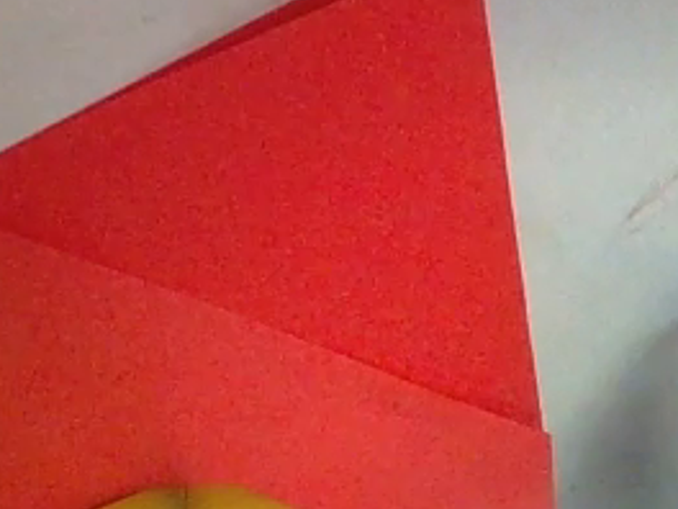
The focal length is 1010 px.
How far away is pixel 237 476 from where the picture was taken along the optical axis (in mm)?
94

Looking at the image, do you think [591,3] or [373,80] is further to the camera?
[591,3]

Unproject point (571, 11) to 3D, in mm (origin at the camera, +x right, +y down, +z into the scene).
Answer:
(27, -29, 122)

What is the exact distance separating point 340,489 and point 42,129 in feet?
0.15

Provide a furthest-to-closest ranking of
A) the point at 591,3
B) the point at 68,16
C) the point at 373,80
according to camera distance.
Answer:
the point at 591,3 → the point at 373,80 → the point at 68,16

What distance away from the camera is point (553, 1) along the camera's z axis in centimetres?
11.9

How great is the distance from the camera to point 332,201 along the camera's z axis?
0.10m

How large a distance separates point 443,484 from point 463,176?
0.105 feet

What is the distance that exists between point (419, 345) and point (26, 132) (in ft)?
0.17

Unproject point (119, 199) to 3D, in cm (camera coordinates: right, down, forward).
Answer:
(-1.8, -0.4, 8.0)

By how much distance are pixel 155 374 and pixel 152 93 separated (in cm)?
2.4

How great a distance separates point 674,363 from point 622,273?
0.03m

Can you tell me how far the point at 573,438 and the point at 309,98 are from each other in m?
0.07

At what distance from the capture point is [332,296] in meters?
0.10

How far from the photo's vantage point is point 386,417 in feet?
0.34

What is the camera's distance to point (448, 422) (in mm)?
110

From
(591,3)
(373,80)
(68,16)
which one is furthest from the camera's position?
(591,3)

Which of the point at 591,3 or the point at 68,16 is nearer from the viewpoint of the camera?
the point at 68,16

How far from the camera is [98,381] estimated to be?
82 mm

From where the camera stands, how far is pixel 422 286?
4.28 inches

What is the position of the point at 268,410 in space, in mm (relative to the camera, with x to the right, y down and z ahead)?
(-7, 14, 95)

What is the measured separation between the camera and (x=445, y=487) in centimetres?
11.0
